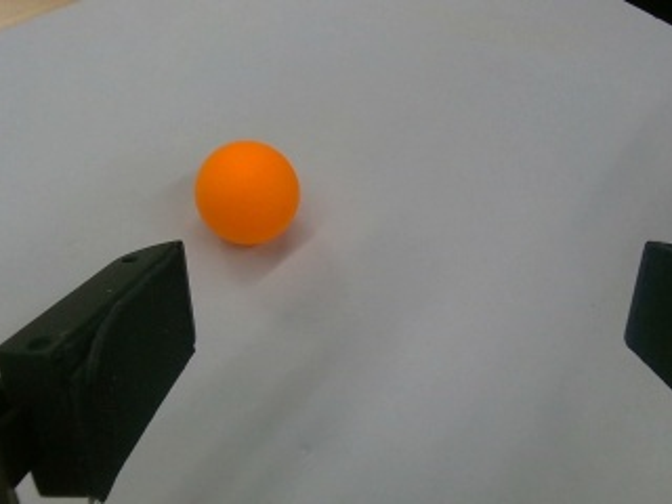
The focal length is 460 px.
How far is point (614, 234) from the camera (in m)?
0.229
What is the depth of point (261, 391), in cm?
16.2
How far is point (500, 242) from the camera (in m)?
0.215
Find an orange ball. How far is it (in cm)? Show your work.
Position in the image: (248, 183)
Edge pixels: (196, 193), (299, 193)
Apparent span = 299 - 196 = 103 px
Actual span ≈ 3.8 cm
Depth = focal length * actual span / apparent span = 460 * 3.8 / 103 = 17.0 cm
